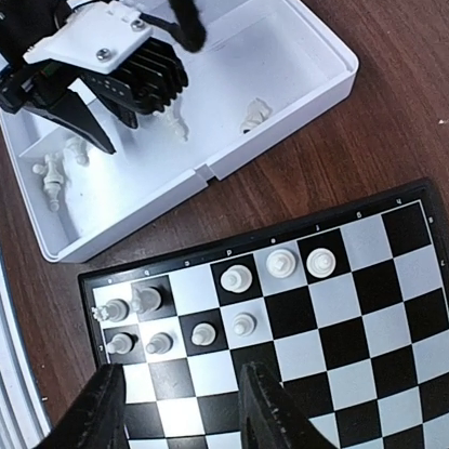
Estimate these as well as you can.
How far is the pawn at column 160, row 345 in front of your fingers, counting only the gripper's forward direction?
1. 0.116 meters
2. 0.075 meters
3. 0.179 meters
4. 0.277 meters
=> 1
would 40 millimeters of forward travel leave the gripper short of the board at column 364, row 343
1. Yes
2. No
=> 1
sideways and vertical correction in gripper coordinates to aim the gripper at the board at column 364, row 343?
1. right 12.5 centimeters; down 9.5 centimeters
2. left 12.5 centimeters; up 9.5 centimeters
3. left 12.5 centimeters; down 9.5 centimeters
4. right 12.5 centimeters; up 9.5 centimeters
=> 1
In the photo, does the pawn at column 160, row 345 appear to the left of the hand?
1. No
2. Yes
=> 2
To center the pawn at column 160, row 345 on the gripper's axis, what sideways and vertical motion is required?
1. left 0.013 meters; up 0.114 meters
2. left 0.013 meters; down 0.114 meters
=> 2
